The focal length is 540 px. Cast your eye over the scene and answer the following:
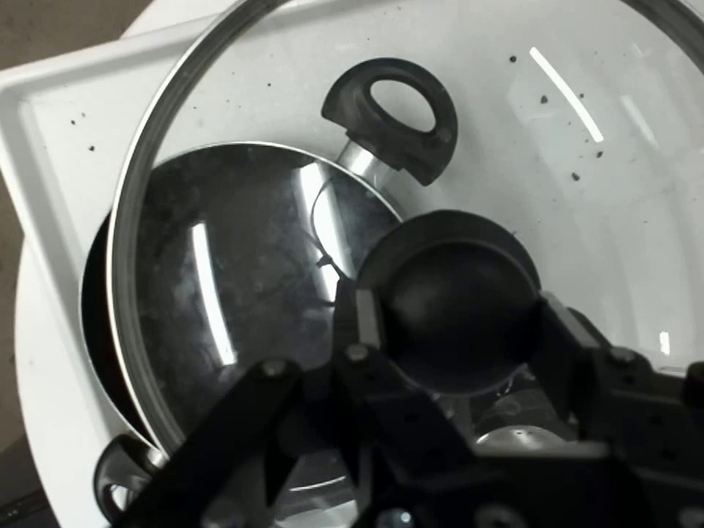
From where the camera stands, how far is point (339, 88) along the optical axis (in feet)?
1.06

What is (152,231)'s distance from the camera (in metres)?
0.23

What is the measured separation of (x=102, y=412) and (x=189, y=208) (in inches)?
14.80

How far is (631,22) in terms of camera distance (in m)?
0.39

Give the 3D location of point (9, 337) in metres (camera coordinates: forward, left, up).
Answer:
(1.330, 0.843, -0.182)

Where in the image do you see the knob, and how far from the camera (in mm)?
(458, 289), 155 mm

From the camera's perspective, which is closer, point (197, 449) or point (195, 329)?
point (197, 449)

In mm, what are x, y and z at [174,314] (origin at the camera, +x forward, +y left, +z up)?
(230, 76, -22)

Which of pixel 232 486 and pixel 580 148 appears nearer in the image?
pixel 232 486

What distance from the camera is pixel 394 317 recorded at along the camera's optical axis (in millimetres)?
158

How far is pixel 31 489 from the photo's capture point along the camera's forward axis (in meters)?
0.83

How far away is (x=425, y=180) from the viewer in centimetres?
33.2

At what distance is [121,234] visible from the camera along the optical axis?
8.70 inches

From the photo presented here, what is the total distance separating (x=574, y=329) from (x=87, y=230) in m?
0.45

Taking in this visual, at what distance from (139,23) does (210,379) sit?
1.092 feet

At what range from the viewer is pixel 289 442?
0.11 metres

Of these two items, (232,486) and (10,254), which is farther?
(10,254)

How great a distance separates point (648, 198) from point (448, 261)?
0.33 m
